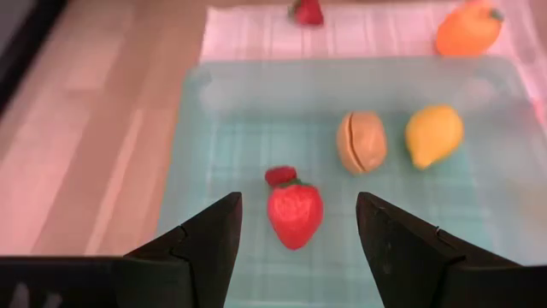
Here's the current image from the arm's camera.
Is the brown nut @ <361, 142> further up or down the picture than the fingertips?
Up
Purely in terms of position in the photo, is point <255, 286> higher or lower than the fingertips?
Lower
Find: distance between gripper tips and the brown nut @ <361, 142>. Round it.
0.13 meters
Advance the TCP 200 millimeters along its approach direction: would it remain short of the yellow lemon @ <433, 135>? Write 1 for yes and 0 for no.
0
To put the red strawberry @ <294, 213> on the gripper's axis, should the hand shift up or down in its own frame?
Down
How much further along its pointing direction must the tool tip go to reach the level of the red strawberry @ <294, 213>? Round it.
0.07 meters
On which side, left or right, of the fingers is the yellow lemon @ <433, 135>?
Right
